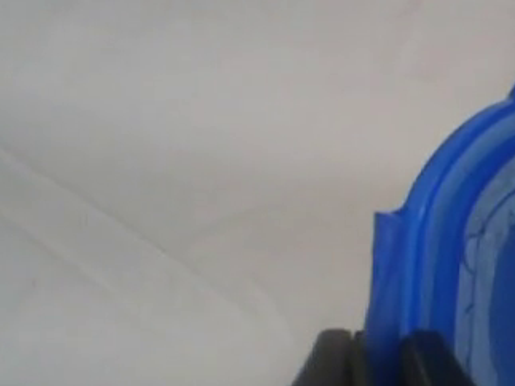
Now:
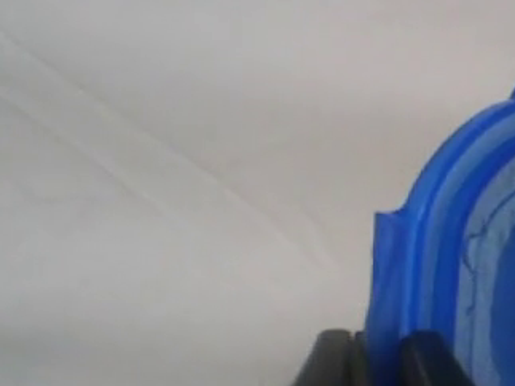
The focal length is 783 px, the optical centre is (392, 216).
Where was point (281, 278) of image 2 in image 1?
[236, 353]
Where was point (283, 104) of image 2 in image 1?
[237, 169]
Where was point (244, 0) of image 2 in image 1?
[197, 64]
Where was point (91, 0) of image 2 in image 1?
[35, 65]
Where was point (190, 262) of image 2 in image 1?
[137, 338]
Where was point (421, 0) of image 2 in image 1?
[378, 64]
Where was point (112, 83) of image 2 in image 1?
[56, 150]
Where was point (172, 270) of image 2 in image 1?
[118, 347]
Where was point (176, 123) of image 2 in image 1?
[124, 190]
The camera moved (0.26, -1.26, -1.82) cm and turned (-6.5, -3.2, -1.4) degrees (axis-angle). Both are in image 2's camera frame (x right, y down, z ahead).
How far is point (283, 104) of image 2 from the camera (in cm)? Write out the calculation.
Match in image 1: (237, 169)
Lens distortion: small
Corrected for the turn = (237, 169) rotated by (6.5, 3.2, 1.4) degrees = (283, 76)
Disparity in y = 76 - 104 = -28 px
Pixels from centre = 76 - 216 = -140 px
Depth = (focal length * move down - pixels from centre * move ahead) / disparity = (783 * (-1.26) - (-140) * (-1.82)) / (-28) = (-986.58 - 254.8) / (-28) = -1241.38 / (-28) = 44.3 cm
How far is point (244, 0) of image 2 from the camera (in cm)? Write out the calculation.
Match in image 1: (197, 64)
Lens distortion: small
Corrected for the turn = (197, 64) rotated by (6.5, 3.2, 1.4) degrees = (243, -33)
Disparity in y = -33 - 0 = -33 px
Pixels from centre = -33 - 216 = -249 px
Depth = (focal length * move down - pixels from centre * move ahead) / disparity = (783 * (-1.26) - (-249) * (-1.82)) / (-33) = (-986.58 - 453.18) / (-33) = -1439.76 / (-33) = 43.6 cm
